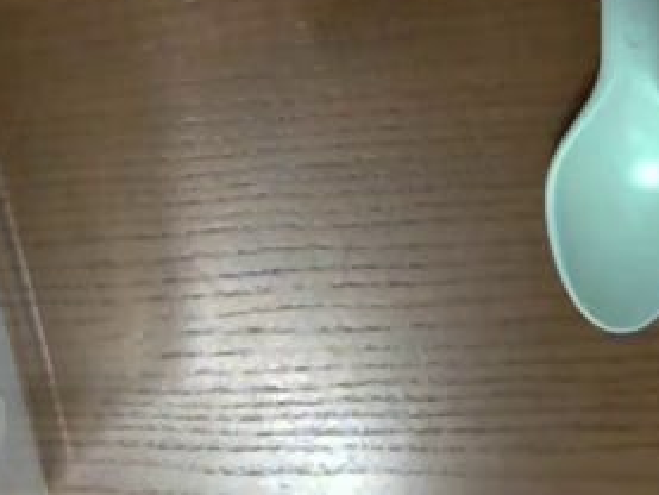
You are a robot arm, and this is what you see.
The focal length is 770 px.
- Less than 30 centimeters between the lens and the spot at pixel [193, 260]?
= Yes
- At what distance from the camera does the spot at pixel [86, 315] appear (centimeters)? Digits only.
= 20.3
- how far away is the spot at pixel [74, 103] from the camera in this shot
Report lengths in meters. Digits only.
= 0.185
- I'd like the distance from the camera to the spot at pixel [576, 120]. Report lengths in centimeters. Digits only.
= 16.6
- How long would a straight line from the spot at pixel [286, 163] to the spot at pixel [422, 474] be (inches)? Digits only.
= 3.6
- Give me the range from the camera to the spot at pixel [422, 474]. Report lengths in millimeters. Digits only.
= 207
